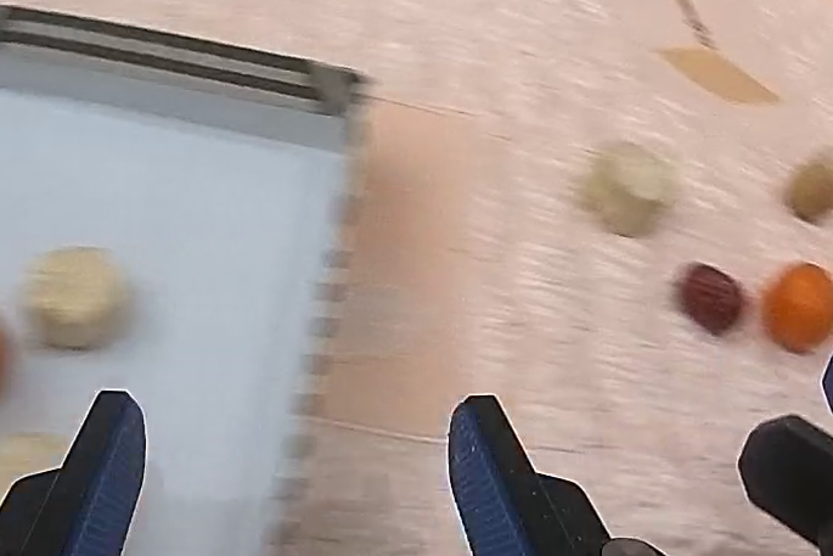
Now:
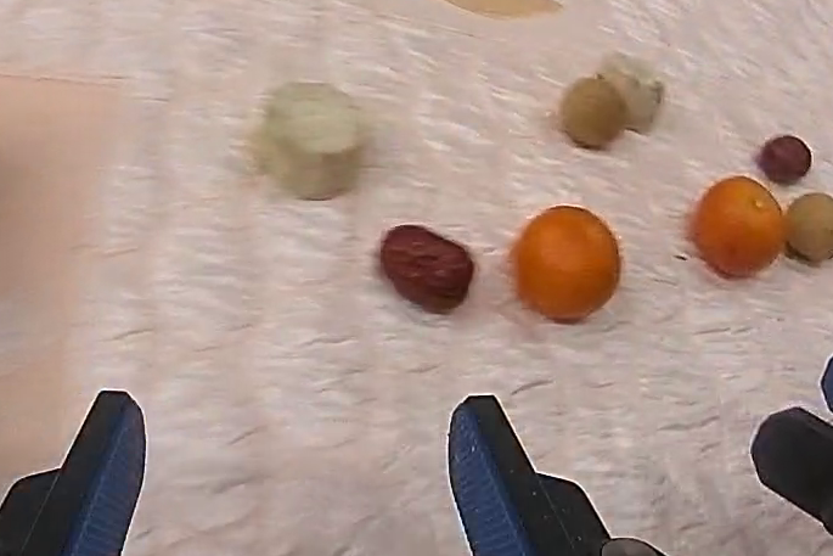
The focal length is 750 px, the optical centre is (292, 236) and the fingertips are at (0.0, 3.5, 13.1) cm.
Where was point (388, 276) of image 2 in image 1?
[684, 301]
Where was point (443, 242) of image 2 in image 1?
[726, 279]
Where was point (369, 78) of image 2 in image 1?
[652, 142]
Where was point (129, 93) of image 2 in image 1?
[477, 128]
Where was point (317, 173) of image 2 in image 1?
[638, 215]
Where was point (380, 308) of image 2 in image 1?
[676, 326]
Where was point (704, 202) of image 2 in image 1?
out of view
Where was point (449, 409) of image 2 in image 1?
[725, 408]
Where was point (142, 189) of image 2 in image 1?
[498, 209]
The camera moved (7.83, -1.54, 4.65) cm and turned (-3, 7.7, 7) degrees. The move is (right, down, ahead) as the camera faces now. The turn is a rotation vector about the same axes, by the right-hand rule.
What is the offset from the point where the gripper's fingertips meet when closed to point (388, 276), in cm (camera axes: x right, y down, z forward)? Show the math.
Same point in image 1: (684, 301)
Lens distortion: too large to triangulate
Depth by eye ≈ 19.9 cm
Right of the camera = (x - centre x) × depth / focal length = (388 - 292) × 19.9 / 750 = 2.5 cm
Down from the camera = (y - centre y) × depth / focal length = (276 - 236) × 19.9 / 750 = 1.1 cm
Offset = (right, down, depth) - fingertips = (2.5, 1.1, 19.9) - (0.0, 3.5, 13.1) = (2.5, -2.4, 6.8) cm
Between the fingers? no
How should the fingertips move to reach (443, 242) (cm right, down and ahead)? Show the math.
Same point in image 1: (726, 279)
Lens distortion: too large to triangulate
Depth by eye ≈ 20.0 cm
Right of the camera = (x - centre x) × depth / focal length = (443 - 292) × 20.0 / 750 = 4.0 cm
Down from the camera = (y - centre y) × depth / focal length = (242 - 236) × 20.0 / 750 = 0.2 cm
Offset = (right, down, depth) - fingertips = (4.0, 0.2, 20.0) - (0.0, 3.5, 13.1) = (4.0, -3.3, 6.9) cm
Between the fingers? no
